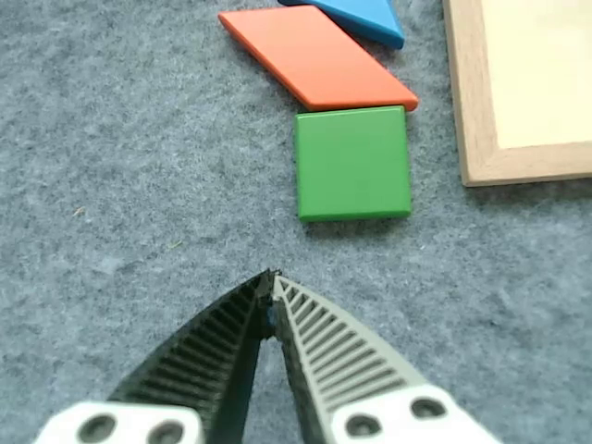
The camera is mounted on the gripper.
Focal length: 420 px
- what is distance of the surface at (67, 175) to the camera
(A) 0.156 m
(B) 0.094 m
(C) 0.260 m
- (A) 0.156 m
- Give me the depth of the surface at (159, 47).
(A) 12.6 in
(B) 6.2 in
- (B) 6.2 in
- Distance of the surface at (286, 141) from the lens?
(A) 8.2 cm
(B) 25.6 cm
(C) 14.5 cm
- (C) 14.5 cm
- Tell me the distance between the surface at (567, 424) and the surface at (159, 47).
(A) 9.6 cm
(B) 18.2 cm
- (B) 18.2 cm
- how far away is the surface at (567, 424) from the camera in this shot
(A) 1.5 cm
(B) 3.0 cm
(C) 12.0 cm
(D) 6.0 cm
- (C) 12.0 cm
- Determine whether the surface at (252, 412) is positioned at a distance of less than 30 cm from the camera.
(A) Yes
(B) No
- (A) Yes
